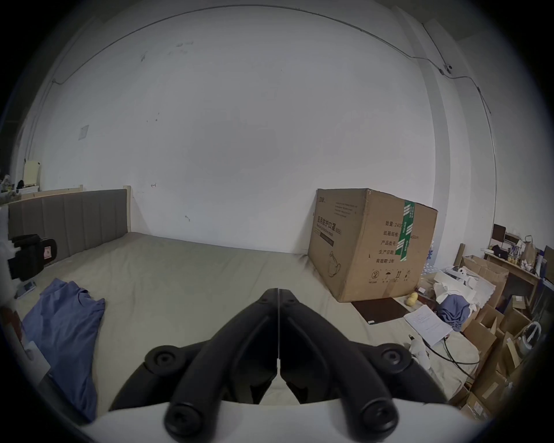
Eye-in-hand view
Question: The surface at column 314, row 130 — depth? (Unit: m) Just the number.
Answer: 1.074

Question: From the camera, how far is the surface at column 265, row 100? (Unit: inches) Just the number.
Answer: 39.3

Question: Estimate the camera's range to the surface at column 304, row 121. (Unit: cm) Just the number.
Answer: 105.5

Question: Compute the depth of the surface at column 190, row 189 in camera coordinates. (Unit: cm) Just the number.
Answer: 107.3

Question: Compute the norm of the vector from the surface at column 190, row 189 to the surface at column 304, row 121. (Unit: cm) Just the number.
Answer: 96.9

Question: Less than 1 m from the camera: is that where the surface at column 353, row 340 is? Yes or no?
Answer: Yes.

